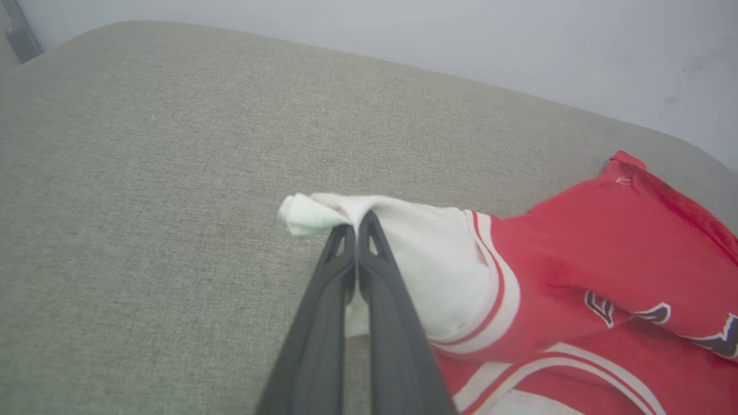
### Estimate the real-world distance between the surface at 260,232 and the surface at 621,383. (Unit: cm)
24.2

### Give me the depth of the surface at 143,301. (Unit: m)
0.150

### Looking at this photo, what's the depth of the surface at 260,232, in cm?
18.5

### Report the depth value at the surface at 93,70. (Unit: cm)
27.5

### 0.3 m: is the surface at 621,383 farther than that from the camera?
nope

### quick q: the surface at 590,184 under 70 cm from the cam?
yep

